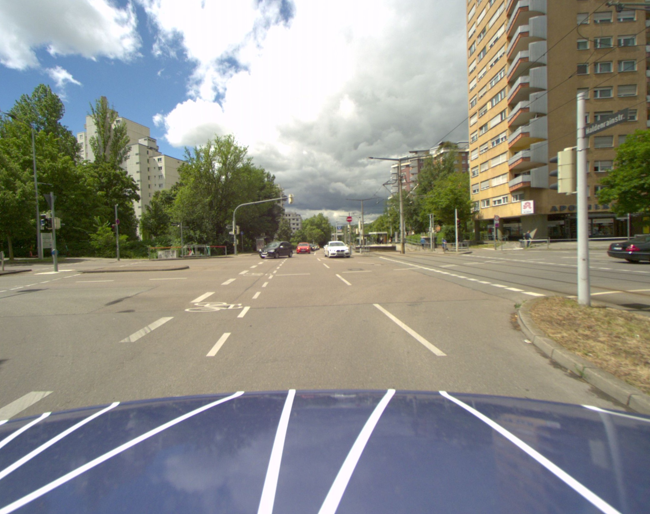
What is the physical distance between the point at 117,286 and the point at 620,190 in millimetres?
38121

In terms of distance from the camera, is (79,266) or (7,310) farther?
(79,266)

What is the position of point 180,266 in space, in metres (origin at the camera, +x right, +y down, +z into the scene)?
(-9.39, 0.62, 18.00)

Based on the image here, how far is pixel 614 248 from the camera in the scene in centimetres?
1587

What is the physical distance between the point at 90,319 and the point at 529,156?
42311 millimetres

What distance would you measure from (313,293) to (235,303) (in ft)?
8.09

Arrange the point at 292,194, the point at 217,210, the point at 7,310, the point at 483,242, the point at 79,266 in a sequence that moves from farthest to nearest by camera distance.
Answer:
the point at 483,242 > the point at 217,210 > the point at 292,194 > the point at 79,266 > the point at 7,310

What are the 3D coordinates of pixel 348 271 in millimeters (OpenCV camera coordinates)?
(996, 708, 14824)

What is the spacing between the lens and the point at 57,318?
6.30 m

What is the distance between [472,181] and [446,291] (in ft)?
158

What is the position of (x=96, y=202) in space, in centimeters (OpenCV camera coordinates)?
(-2411, -569, 2798)

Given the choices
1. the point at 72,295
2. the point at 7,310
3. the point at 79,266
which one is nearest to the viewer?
the point at 7,310

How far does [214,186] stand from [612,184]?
41.7 m

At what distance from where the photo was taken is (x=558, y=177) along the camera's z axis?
620cm

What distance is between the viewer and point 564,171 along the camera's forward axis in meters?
6.05

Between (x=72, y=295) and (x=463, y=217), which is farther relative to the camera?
(x=463, y=217)

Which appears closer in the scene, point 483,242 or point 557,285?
point 557,285

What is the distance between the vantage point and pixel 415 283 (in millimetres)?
10988

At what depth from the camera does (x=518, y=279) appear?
1161cm

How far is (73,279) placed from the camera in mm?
12375

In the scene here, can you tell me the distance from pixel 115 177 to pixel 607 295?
153ft

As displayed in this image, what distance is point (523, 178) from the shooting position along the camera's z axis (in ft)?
117

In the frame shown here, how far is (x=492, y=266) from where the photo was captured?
54.9ft
